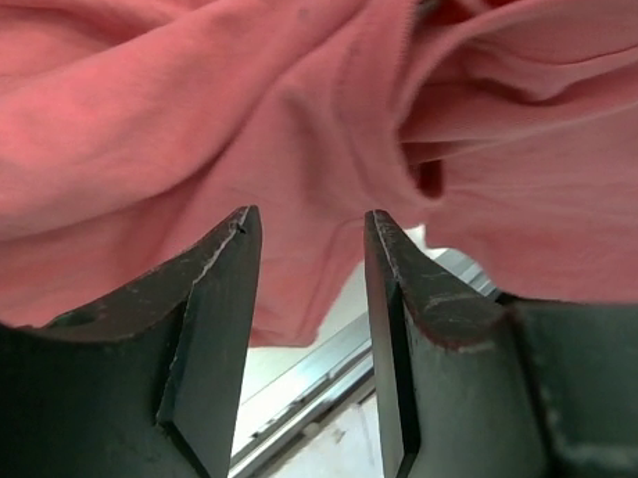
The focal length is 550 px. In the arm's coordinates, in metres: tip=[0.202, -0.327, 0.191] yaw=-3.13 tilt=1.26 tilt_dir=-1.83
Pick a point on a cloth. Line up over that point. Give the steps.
Cloth: at (121, 76)
Going straight down, the gripper lands at: (137, 256)
Offset right in the picture ≈ -0.034 m
Offset up in the picture ≈ 0.056 m
Picture right, in the arm's axes = (cos(yaw), sin(yaw)) = (cos(-3.13), sin(-3.13)) = (-1.000, -0.012)
Picture up, in the arm's axes = (-sin(yaw), cos(yaw)) = (0.012, -1.000)
Move = offset right · picture right + offset up · picture up = -0.034 · (-1.000, -0.012) + 0.056 · (0.012, -1.000) = (0.035, -0.056) m
Target = tip + move = (0.202, -0.327) + (0.035, -0.056) = (0.237, -0.383) m
Length of the move = √(0.035² + (-0.056)²) = 0.066 m
Lined up to begin with (within 0.02 m)? 0.066 ≥ 0.02, so no
